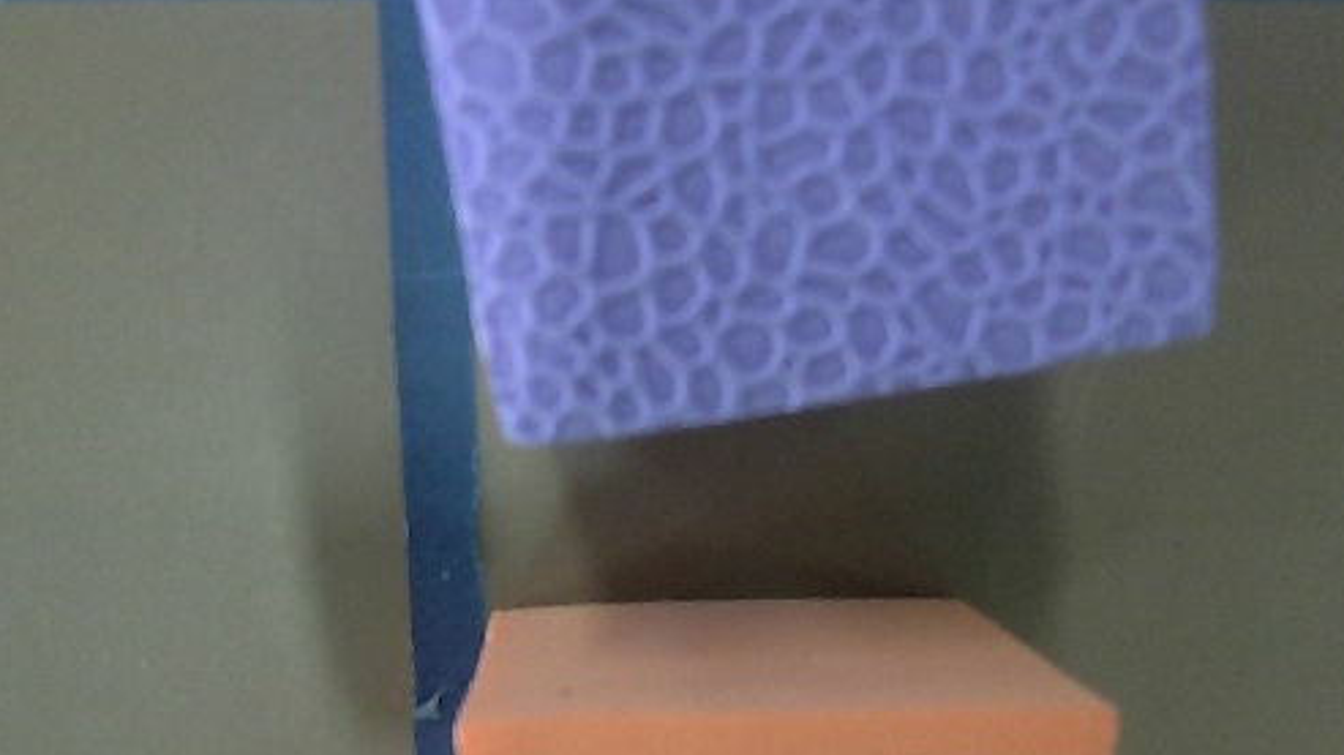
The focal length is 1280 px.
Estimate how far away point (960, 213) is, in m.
0.097
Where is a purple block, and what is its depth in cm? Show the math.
Pixel: (797, 148)
Endpoints: (452, 164), (1208, 115)
Size in the image = sqrt((1208 - 452)^2 + (164 - 115)^2) = 758 px
True size ≈ 5.7 cm
Depth = focal length * true size / size in the image = 1280 * 5.7 / 758 = 9.6 cm
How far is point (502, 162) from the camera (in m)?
0.094
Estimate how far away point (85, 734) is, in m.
0.172
